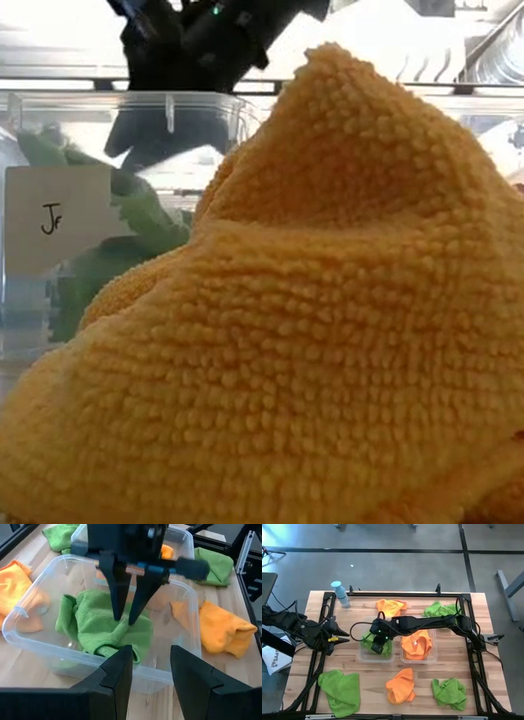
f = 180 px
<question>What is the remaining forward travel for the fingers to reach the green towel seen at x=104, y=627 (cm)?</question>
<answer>The axial distance from the jaws to the green towel seen at x=104, y=627 is 15.7 cm.</answer>
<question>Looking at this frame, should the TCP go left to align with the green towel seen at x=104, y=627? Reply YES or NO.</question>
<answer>YES</answer>
